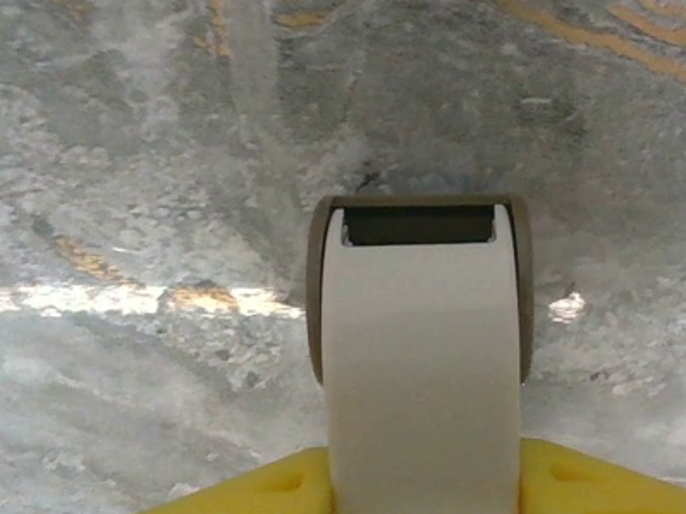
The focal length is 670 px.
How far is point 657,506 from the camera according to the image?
0.228 feet

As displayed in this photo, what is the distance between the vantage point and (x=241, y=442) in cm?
12.6

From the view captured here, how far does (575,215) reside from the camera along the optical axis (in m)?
0.098

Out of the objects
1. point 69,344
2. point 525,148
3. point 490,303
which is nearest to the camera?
point 490,303

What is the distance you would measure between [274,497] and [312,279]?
0.089ft

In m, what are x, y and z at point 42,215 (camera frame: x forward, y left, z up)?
(0.107, 0.045, 0.006)

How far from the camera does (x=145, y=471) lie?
0.431 ft

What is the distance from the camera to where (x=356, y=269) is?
7.8cm

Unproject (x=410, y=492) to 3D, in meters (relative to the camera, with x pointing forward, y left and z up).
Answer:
(0.079, -0.008, -0.027)

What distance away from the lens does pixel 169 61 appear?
0.094m

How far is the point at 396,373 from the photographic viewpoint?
75 mm

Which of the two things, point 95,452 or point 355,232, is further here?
point 95,452

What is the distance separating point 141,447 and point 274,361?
3.2cm

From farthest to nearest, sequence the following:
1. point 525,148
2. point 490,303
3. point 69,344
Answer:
point 69,344
point 525,148
point 490,303

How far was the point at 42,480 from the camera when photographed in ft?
0.442

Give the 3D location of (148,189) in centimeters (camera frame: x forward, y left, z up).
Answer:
(10.3, 2.9, 1.0)

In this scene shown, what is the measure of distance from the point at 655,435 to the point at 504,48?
0.249 ft

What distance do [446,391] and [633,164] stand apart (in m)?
0.046

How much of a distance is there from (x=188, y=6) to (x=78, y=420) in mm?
77

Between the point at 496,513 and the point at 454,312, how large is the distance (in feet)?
0.080

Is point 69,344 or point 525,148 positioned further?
point 69,344

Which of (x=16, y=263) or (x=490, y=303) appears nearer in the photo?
(x=490, y=303)

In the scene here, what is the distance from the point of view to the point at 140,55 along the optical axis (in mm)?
94
